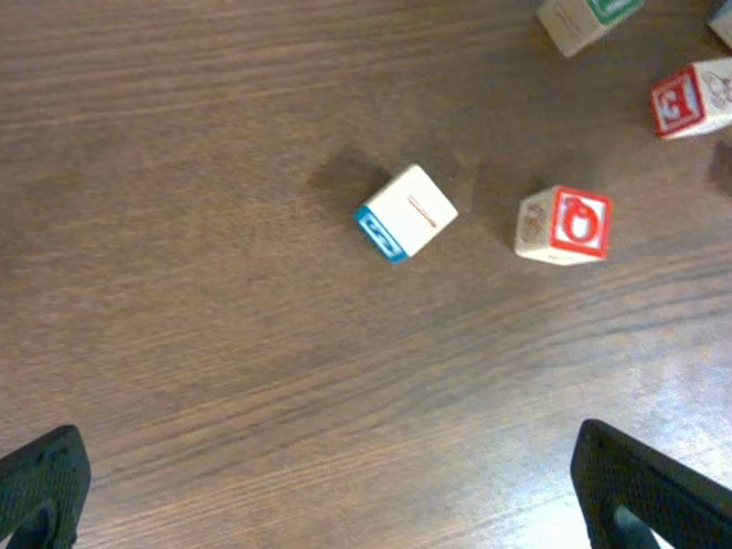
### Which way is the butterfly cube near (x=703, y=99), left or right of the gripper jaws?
right

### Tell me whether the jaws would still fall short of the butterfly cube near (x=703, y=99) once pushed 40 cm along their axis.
no

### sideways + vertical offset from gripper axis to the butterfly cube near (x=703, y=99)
right by 18.5 cm, up by 4.4 cm

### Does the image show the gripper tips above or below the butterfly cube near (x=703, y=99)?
below

